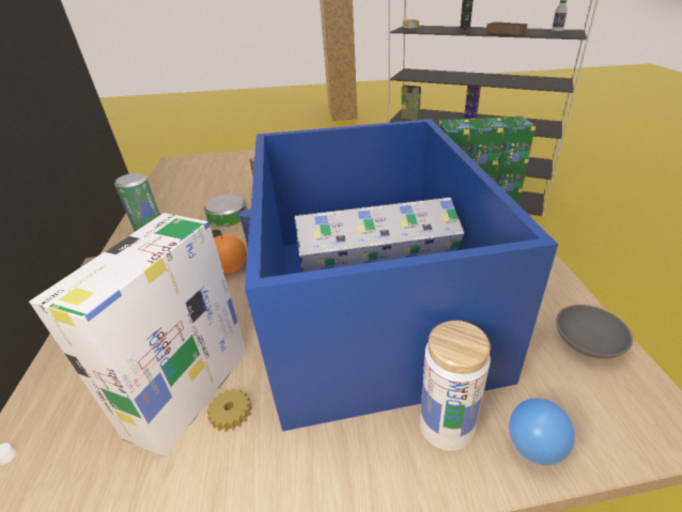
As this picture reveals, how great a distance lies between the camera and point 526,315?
442 mm

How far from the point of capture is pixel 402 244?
20.89 inches

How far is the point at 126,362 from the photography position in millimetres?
407

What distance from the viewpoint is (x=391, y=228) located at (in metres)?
0.537

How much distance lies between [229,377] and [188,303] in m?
0.149

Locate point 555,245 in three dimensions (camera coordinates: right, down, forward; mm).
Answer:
(211, -11, 388)

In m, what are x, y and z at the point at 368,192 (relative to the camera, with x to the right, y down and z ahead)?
(0.053, -0.118, 0.765)

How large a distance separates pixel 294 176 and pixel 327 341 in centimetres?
38.8

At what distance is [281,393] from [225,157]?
2.922ft

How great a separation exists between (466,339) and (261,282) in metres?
0.202

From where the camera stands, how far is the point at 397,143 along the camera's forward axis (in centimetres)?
71.6

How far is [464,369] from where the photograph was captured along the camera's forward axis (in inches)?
14.69

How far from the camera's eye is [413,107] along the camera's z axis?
7.137 ft

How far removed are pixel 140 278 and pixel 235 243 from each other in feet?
1.074

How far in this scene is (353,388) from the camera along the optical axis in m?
0.469

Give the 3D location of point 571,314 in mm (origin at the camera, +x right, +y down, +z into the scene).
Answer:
(342, 87, 585)

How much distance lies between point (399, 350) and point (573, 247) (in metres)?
1.829

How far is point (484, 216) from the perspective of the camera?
0.517 meters
